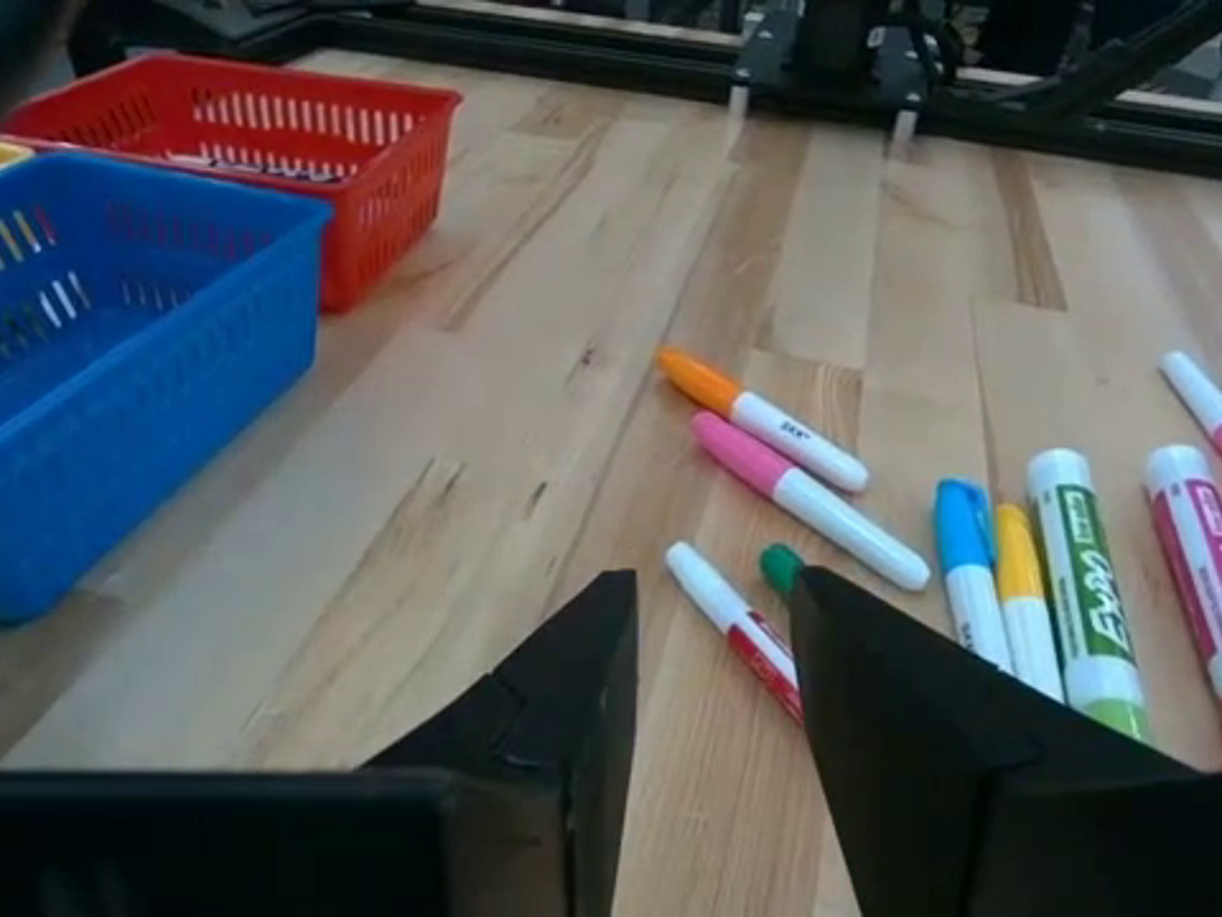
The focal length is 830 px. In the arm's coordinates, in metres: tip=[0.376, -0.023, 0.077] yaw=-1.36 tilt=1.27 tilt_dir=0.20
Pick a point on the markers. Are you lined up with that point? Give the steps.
Markers: pixel (1075, 587)
Spot straight below the gripper: (683, 913)
Gap right in the picture ≈ 0.104 m
Gap up in the picture ≈ 0.076 m
Picture right, in the arm's axes = (cos(yaw), sin(yaw)) = (cos(-1.36), sin(-1.36)) = (0.209, -0.978)
Picture up, in the arm's axes = (-sin(yaw), cos(yaw)) = (0.978, 0.209)
Move = gap right × picture right + gap up × picture up = 0.104 × (0.209, -0.978) + 0.076 × (0.978, 0.209) = (0.096, -0.086) m
Goal = tip + move = (0.376, -0.023) + (0.096, -0.086) = (0.472, -0.109) m
Distance to move = √(0.096² + (-0.086)²) = 0.129 m
Lined up (within 0.02 m)? 0.129 ≥ 0.02, so no
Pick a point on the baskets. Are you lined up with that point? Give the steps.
Baskets: pixel (85, 284)
Spot straight below the gripper: (683, 913)
Gap right in the picture ≈ -0.212 m
Gap up in the picture ≈ 0.200 m
Picture right, in the arm's axes = (cos(yaw), sin(yaw)) = (cos(-1.36), sin(-1.36)) = (0.209, -0.978)
Picture up, in the arm's axes = (-sin(yaw), cos(yaw)) = (0.978, 0.209)
Move = gap right × picture right + gap up × picture up = -0.212 × (0.209, -0.978) + 0.200 × (0.978, 0.209) = (0.151, 0.249) m
Goal = tip + move = (0.376, -0.023) + (0.151, 0.249) = (0.527, 0.226) m
Distance to move = √(0.151² + 0.249²) = 0.291 m
Lined up (within 0.02 m)? 0.291 ≥ 0.02, so no
